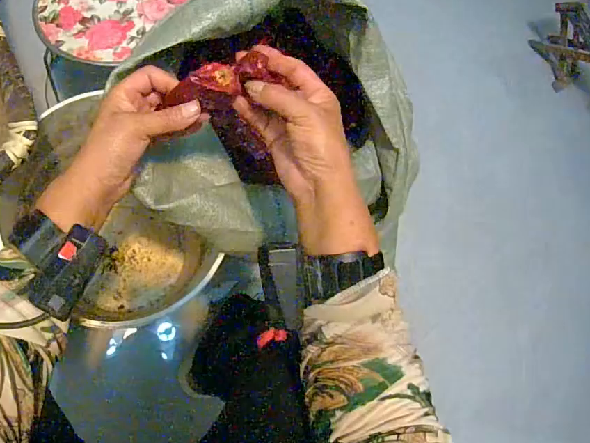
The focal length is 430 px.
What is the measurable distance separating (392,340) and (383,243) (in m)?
0.533

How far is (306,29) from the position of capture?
0.500 m

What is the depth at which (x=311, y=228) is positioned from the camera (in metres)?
0.350

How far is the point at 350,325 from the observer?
1.093 ft

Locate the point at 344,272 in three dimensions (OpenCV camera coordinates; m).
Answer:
(0.040, 0.040, 0.340)

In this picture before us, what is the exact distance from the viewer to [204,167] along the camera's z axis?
49.8 centimetres

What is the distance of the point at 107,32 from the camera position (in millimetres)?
578

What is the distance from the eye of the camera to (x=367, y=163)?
0.598m

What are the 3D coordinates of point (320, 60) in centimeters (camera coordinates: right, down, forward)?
(4.0, -20.9, 53.5)

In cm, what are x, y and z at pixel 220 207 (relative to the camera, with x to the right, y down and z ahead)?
(-7.8, -1.5, 44.9)

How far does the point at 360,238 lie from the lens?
343 millimetres

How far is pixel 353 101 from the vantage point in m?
0.571

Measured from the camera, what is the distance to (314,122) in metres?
0.329
